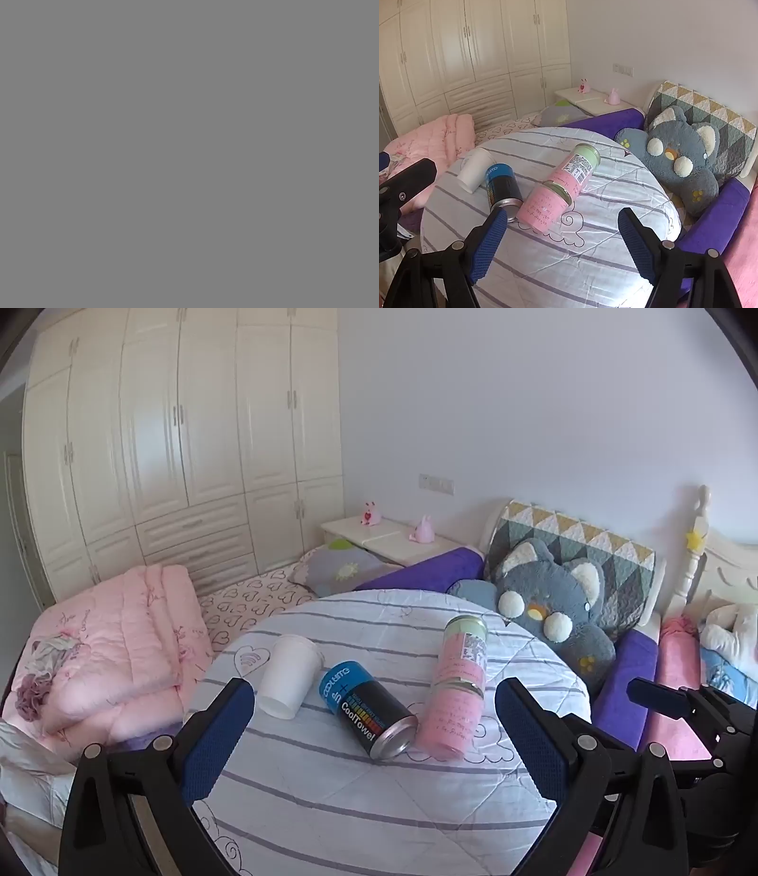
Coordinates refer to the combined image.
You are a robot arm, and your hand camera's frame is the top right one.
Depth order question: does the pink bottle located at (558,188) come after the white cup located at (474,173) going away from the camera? nope
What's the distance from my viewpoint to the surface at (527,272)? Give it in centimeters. 21.2
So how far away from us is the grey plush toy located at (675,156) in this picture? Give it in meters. 0.693
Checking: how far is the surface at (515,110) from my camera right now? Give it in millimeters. 2045
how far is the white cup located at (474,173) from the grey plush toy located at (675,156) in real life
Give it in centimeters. 77.9
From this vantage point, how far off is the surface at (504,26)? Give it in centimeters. 145.4
